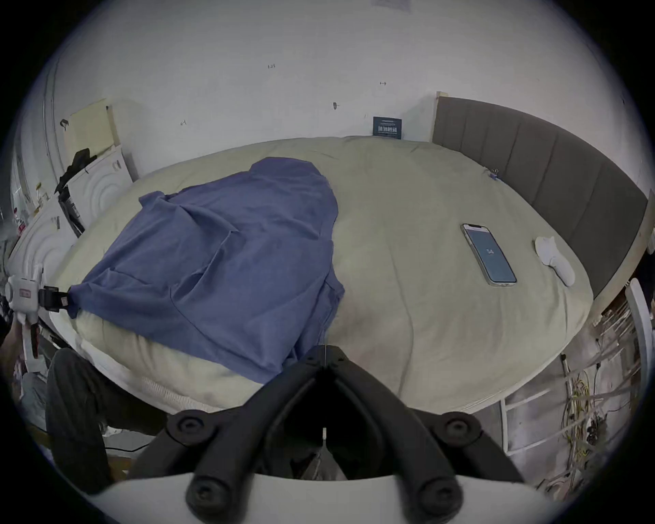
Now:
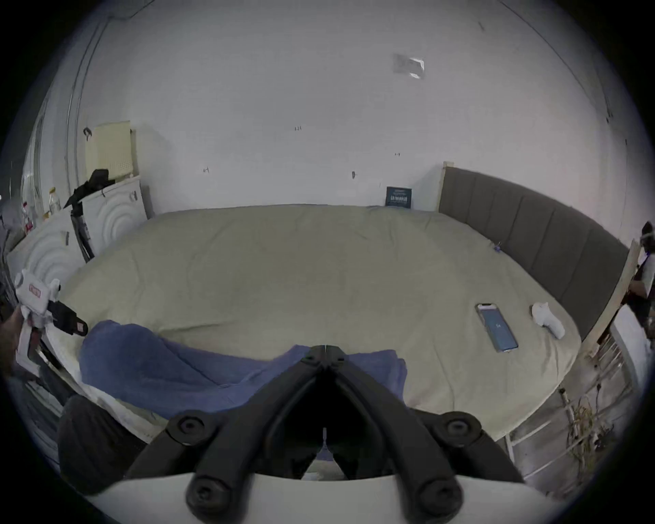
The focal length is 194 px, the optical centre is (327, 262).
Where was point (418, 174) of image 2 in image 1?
[407, 104]
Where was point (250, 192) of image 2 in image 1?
[229, 136]
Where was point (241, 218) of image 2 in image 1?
[216, 160]
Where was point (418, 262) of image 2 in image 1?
[393, 179]
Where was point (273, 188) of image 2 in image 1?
[251, 128]
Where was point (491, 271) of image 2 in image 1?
[484, 195]
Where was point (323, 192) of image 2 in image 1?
[304, 127]
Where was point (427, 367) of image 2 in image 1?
[381, 286]
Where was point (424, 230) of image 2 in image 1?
[408, 153]
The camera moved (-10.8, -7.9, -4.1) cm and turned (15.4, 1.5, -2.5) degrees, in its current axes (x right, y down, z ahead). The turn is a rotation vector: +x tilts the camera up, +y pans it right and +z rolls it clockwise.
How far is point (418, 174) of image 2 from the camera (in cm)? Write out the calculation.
Same point in image 1: (407, 104)
Lens distortion: too large to triangulate
Depth ≈ 109.6 cm
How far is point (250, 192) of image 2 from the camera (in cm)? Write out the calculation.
Same point in image 1: (229, 136)
Lens distortion: too large to triangulate
Depth ≈ 114.1 cm
